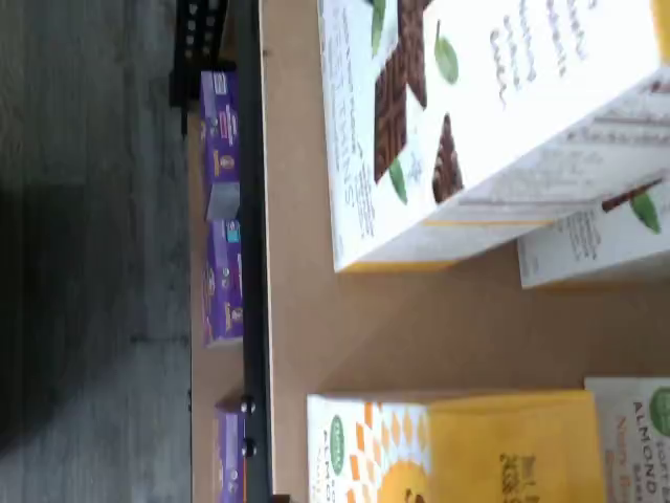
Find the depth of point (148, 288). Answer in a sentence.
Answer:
Point (148, 288) has a depth from the camera of 37.9 in.
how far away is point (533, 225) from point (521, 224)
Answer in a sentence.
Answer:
Going straight from point (521, 224) to point (533, 225) covers 0.2 in.
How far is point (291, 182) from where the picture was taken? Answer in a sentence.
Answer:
Measured from the camera, point (291, 182) is 11.2 in away.
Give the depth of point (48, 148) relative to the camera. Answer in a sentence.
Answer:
Point (48, 148) sits 37.8 in from the camera.
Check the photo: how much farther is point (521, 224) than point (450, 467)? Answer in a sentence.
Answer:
Measured from the camera, point (521, 224) sits behind point (450, 467) by 2.6 in.
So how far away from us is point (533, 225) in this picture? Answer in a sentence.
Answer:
The distance between the lens and point (533, 225) is 8.2 in.
